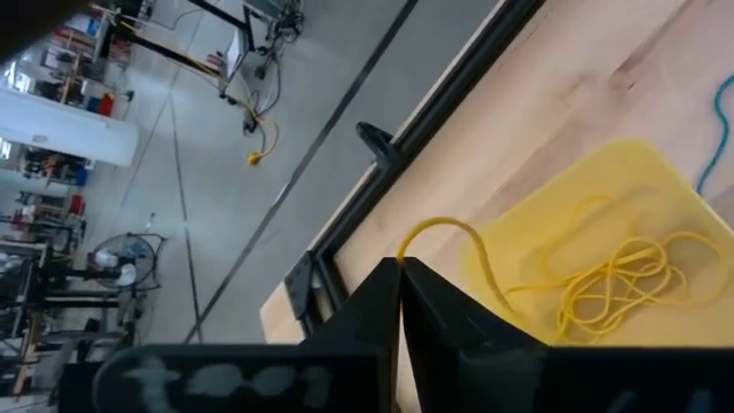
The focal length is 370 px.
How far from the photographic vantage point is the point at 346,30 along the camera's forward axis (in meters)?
2.102

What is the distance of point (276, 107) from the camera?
255.0cm

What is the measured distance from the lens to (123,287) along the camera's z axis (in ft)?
12.146

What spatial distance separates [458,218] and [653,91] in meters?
0.164

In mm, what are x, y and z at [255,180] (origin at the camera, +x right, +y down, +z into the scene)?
(-793, -204, 2576)

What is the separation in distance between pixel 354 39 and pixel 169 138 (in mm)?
3100

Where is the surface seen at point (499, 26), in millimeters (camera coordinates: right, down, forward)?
(114, -160, 322)

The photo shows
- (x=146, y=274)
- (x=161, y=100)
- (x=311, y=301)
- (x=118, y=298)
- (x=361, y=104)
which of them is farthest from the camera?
(x=161, y=100)

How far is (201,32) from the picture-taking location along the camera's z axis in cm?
351.2

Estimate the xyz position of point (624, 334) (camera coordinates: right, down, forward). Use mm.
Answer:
(158, 77, 227)

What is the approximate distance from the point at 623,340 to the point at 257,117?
9.144 ft

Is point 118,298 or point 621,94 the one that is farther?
point 118,298

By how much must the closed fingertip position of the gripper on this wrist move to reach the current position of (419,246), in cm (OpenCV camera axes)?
(3.8, 1.5, 24.8)

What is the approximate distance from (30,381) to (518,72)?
5.265m

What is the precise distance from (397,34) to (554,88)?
165.6 cm

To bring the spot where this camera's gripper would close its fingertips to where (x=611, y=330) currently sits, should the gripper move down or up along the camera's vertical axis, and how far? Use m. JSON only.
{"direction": "down", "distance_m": 0.057}

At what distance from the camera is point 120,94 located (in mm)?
4885

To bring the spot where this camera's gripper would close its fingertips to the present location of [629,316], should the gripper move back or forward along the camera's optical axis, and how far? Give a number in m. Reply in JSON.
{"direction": "forward", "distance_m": 0.118}

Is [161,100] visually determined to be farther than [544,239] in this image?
Yes

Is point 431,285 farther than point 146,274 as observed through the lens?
No

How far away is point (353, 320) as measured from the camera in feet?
0.223

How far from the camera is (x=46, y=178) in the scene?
446.1 cm

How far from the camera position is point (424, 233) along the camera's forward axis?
1.167 ft

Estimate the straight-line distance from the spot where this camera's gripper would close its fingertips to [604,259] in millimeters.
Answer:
197

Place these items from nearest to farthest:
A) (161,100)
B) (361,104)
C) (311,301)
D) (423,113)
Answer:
(423,113) < (311,301) < (361,104) < (161,100)

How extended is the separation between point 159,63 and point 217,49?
2.621m

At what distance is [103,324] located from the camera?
4216mm
